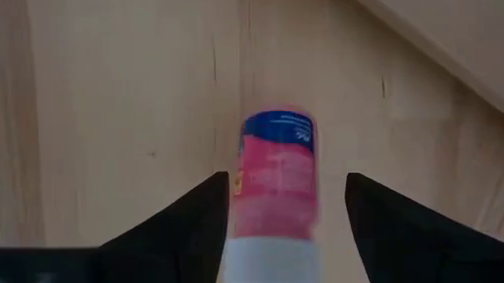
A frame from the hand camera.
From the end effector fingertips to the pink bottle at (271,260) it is 0.025 meters.
